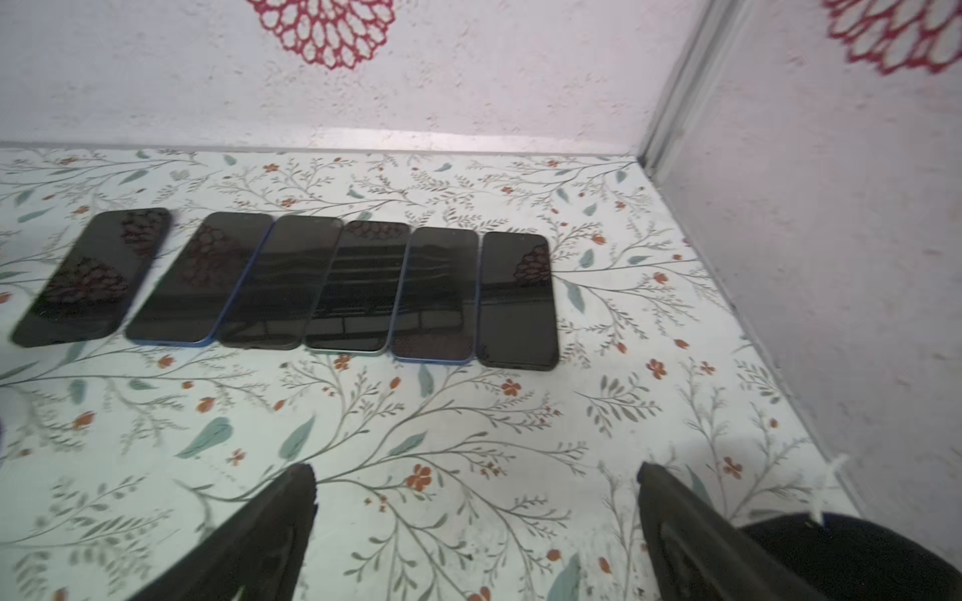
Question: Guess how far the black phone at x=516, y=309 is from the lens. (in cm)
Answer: Estimated at 30.9 cm.

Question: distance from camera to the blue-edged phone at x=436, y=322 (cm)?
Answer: Approximately 29.6 cm.

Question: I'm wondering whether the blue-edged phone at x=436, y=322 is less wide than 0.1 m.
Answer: Yes

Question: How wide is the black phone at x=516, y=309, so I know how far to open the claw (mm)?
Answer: 69 mm, roughly.

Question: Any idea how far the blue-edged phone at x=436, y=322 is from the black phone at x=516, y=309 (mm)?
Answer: 74 mm or so.

